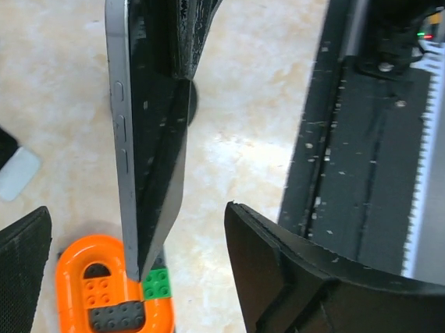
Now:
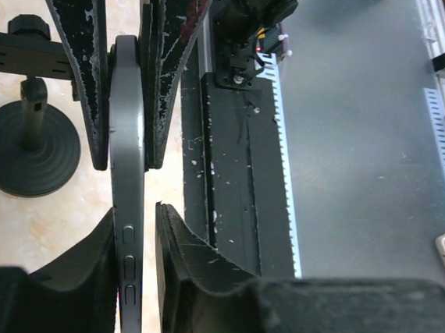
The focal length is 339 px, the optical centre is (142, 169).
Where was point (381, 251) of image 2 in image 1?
out of view
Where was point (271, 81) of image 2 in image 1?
[431, 74]
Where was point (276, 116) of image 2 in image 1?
[426, 115]
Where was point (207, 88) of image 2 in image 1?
[344, 72]
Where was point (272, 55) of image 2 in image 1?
[444, 45]
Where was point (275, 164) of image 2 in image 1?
[408, 167]
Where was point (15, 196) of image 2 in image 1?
hidden
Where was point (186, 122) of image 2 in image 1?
[311, 104]
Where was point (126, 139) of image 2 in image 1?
moved
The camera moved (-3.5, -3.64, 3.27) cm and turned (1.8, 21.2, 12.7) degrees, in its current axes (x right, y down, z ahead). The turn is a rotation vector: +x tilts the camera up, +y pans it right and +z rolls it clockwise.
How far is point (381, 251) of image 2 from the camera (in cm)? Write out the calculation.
Match in image 1: out of view, so can't triangulate
Depth by eye ≈ 50.9 cm
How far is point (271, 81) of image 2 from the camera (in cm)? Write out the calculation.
Match in image 1: (431, 74)
Lens distortion: too large to triangulate
Depth by eye ≈ 52.1 cm
